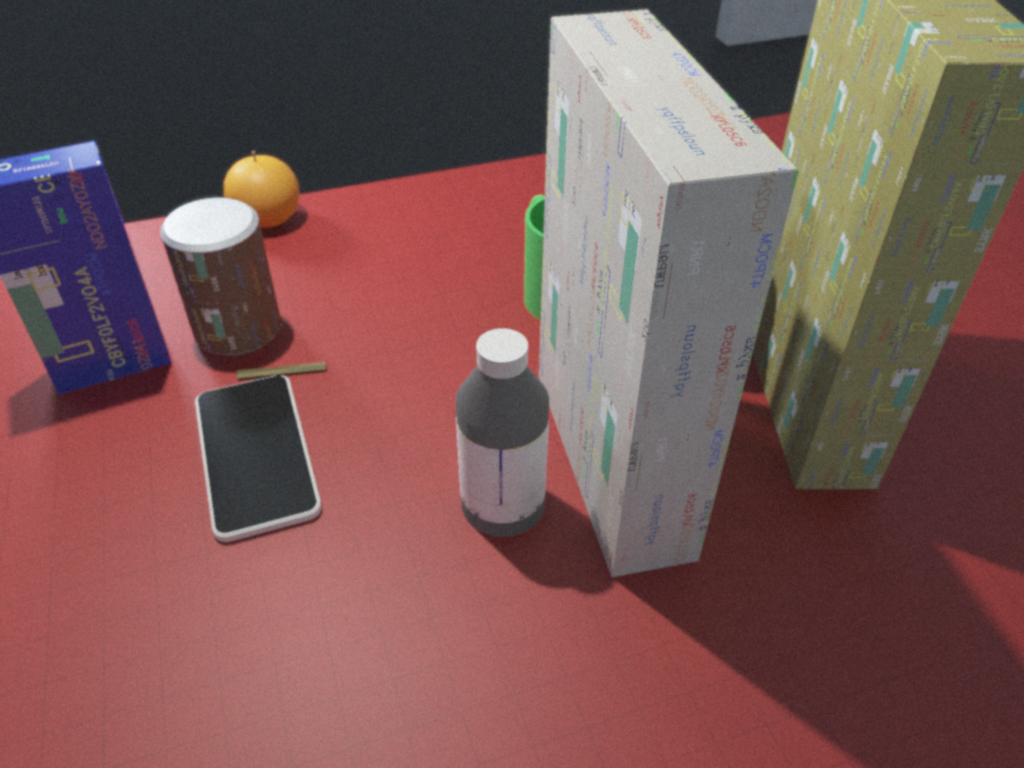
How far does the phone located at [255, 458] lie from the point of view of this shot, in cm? Around 61.8cm
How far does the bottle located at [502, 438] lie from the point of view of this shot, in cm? Around 51.3cm
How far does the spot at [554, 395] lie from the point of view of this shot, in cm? Around 64.6cm
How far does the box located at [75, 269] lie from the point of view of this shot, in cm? Around 62.0cm
